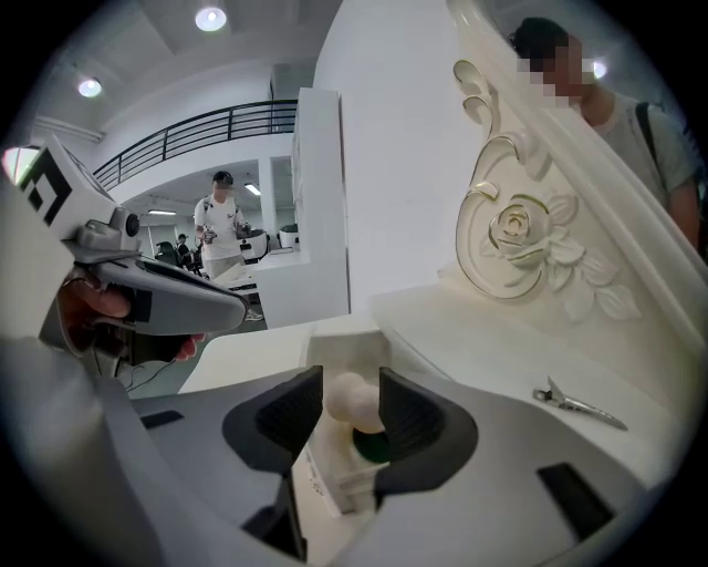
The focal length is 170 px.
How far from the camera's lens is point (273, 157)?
7.024ft

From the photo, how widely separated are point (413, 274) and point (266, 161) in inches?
117.04

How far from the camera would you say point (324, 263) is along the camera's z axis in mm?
1032

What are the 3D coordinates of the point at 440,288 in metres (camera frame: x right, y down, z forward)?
(0.140, 0.003, 0.237)

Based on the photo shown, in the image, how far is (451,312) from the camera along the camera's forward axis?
0.549 feet

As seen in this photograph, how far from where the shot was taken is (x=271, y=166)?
2.199 m

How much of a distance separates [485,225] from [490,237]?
0.84 inches

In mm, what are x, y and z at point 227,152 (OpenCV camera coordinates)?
(-1949, -2141, 1880)

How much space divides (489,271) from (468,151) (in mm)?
225

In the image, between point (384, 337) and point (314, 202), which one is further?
point (314, 202)

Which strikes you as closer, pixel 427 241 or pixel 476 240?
pixel 476 240

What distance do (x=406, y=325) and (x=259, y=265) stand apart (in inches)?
44.06

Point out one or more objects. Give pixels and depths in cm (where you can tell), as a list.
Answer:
- metal hair clip (578,405)
- drawer (332,333): 19.0 cm
- person (221,228)
- cream round-headed makeup sponge (349,397)

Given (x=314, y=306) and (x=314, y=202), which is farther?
(x=314, y=306)

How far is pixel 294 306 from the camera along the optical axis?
1054 millimetres

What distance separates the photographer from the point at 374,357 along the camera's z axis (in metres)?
0.198

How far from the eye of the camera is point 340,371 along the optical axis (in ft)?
0.635

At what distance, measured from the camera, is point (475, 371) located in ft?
0.298
